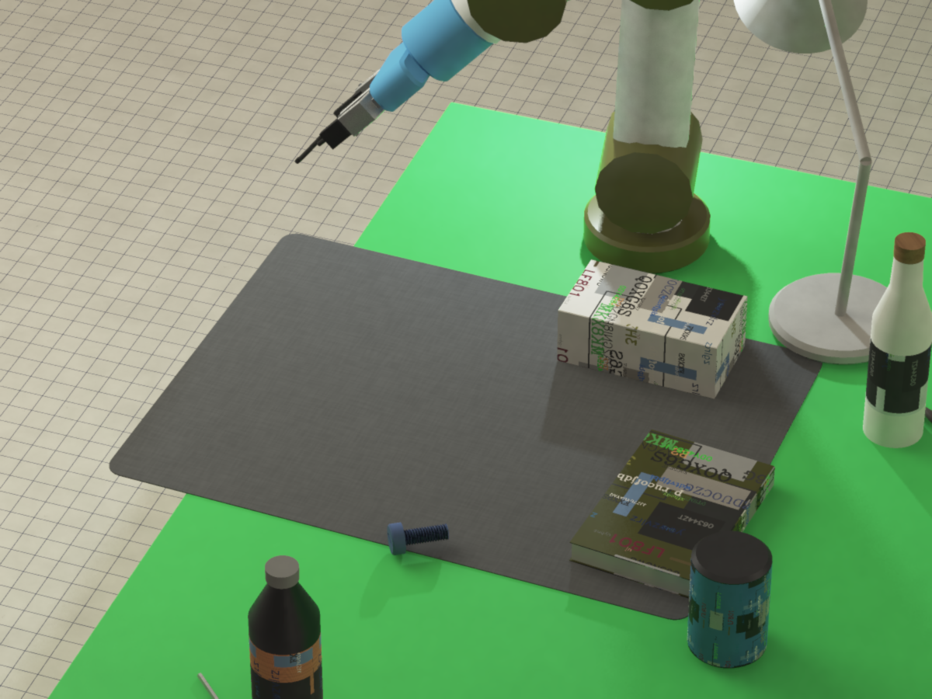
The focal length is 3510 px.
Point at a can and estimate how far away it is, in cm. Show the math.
Pixel: (729, 599)
Opposite edges: (724, 667), (733, 531)
Apparent size = sqrt((733 - 724)**2 + (667 - 531)**2) = 136 px
True size ~ 12.6 cm
Distance = focal length * true size / apparent size = 3510 * 12.6 / 136 = 325.2 cm
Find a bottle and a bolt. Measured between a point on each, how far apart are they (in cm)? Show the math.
Bottle: pixel (285, 636), depth ~ 307.4 cm
Bolt: pixel (413, 536), depth ~ 335.5 cm
Gap in the image plane ~ 13.0 cm
Depth gap = 335.5 - 307.4 = 28.1 cm
Total distance = sqrt(gap in the image plane**2 + depth gap**2) = sqrt(13.0**2 + 28.1**2) = 31.0 cm
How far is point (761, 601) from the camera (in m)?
3.197
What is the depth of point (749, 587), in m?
3.176
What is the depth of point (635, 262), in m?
3.720
